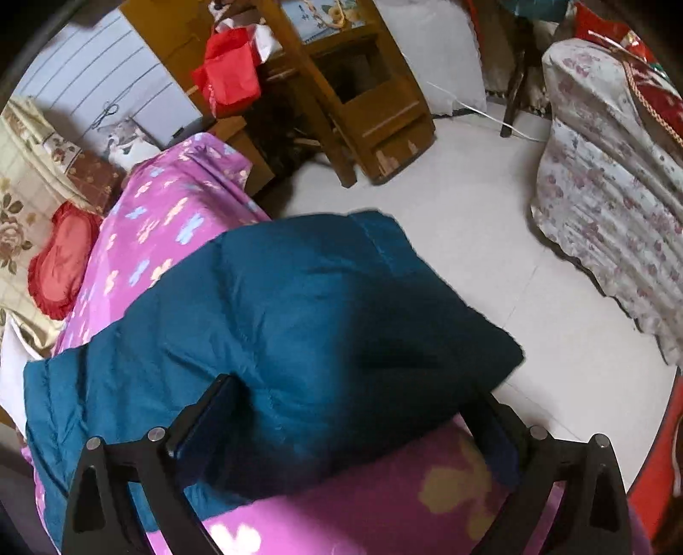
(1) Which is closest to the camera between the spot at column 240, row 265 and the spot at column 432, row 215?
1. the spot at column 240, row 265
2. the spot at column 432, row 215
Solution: 1
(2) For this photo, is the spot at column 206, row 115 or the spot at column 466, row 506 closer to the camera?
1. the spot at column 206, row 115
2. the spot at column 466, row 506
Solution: 2
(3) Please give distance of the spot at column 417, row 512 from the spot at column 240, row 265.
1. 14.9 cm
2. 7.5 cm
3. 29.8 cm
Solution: 1
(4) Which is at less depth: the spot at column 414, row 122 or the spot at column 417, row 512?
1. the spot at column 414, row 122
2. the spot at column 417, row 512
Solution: 2
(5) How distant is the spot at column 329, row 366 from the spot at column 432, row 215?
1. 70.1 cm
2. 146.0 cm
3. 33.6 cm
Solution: 1
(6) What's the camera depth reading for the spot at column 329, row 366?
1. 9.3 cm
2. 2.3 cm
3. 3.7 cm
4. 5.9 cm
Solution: 1
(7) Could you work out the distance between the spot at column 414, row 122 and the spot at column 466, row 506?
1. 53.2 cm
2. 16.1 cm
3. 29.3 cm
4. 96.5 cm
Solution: 4
